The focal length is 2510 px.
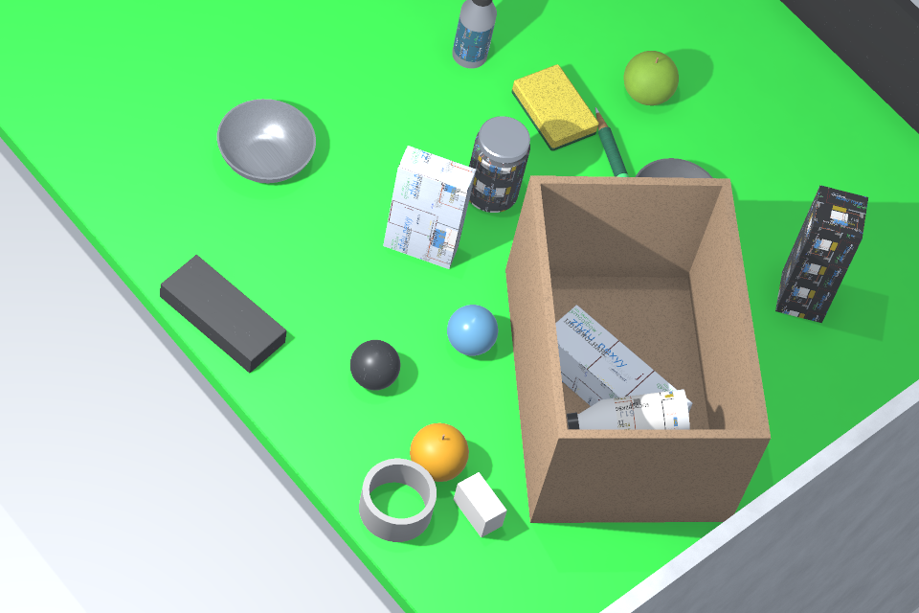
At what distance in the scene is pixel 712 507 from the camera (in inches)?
124.83

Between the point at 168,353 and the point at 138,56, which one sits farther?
the point at 168,353

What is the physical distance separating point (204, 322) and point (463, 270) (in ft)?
1.196

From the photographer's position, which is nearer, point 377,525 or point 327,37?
point 377,525

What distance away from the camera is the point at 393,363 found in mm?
3206

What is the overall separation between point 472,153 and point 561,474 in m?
0.514

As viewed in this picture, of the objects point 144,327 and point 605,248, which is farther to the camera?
point 144,327

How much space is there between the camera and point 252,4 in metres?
3.554

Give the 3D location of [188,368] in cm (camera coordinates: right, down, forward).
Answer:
(-43.9, 10.0, 406.7)

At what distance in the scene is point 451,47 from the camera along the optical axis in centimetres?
356.0

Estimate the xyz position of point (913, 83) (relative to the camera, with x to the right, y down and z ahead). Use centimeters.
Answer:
(63.9, -31.3, 353.8)

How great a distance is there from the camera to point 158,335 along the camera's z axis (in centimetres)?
409.2

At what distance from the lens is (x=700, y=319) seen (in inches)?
131.01

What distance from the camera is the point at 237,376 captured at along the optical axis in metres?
3.229

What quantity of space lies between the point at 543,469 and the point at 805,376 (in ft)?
1.487

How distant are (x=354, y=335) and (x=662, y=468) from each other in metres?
0.468

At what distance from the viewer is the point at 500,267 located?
11.060 ft

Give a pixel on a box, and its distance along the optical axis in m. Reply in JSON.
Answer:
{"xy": [821, 254], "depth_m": 3.263}
